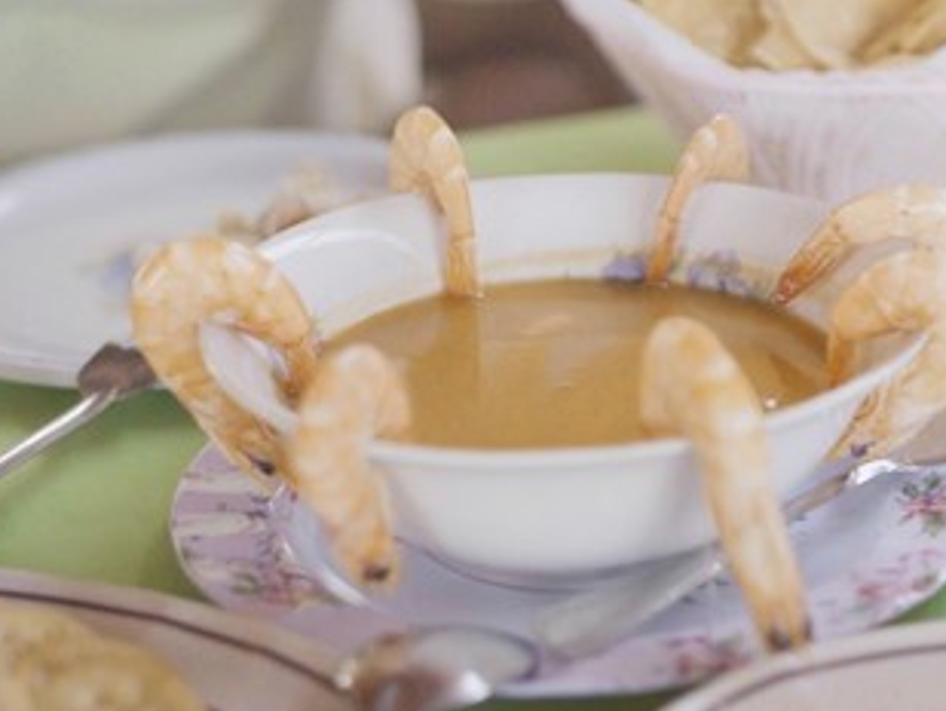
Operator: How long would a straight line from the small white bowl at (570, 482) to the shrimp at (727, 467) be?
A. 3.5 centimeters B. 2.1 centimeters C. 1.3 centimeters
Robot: A.
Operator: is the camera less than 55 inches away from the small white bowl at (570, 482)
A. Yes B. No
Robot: A.
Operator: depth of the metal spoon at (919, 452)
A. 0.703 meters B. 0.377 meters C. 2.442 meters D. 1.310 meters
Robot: A.
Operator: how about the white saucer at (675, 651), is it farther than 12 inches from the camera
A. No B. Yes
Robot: B.
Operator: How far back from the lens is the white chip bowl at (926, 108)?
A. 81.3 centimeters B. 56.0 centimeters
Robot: A.
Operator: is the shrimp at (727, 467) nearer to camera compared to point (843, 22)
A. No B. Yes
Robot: B.
